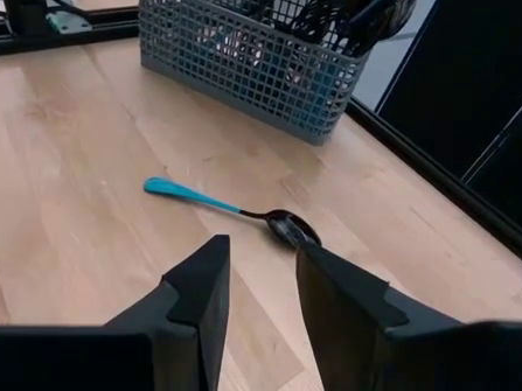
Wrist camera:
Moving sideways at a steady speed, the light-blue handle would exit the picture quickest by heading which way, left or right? left
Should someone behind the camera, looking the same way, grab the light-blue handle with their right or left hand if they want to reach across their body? right
